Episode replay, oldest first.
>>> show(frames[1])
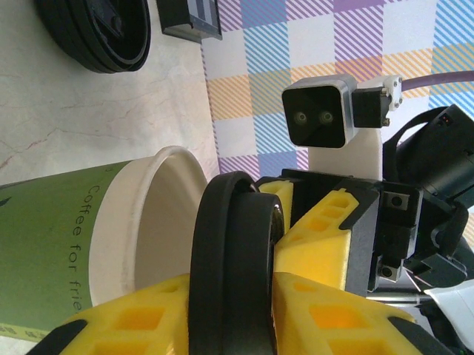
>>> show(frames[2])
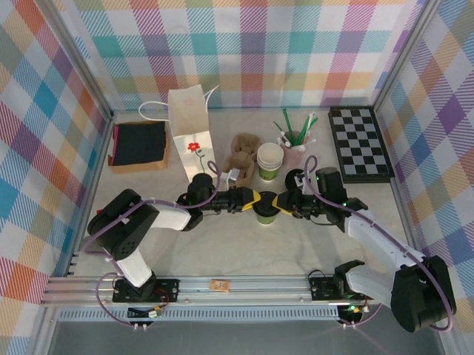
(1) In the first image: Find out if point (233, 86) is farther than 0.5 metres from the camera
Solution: yep
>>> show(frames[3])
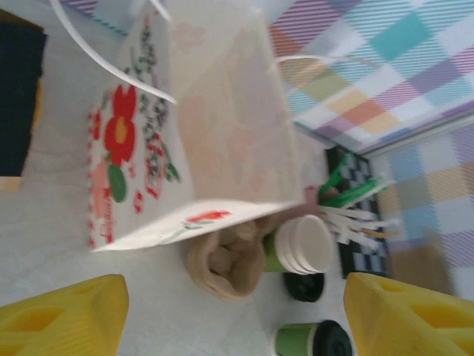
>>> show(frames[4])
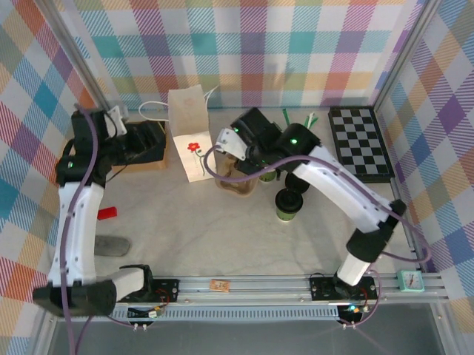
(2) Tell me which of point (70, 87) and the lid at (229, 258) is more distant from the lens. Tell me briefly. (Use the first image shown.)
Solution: For point (70, 87) versus the lid at (229, 258), the deeper object is point (70, 87).
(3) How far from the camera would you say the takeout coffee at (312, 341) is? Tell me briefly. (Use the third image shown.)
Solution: Along the camera's viewing axis, the takeout coffee at (312, 341) is 0.437 metres out.
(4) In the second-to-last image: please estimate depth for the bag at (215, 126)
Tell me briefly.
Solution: The estimated depth of the bag at (215, 126) from the camera is 0.364 metres.
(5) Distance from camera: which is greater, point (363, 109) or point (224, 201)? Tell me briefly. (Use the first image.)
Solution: Of point (363, 109) and point (224, 201), the more distant from the viewpoint is point (363, 109).
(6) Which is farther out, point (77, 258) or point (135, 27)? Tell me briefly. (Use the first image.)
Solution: Of point (77, 258) and point (135, 27), the one sitting further away is point (135, 27).
